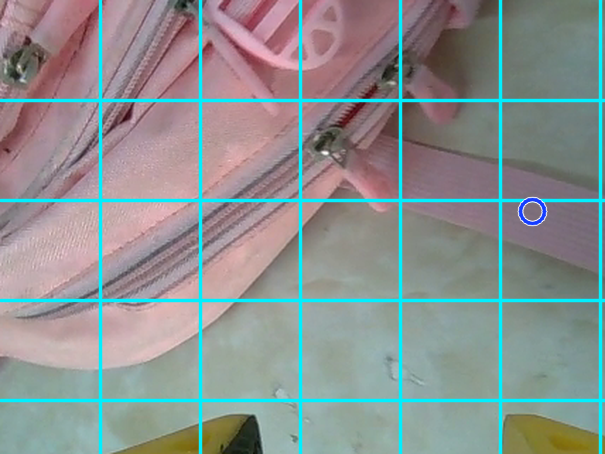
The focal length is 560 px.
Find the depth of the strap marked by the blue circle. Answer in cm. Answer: 20.1 centimetres.
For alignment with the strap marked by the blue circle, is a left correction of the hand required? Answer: Nope.
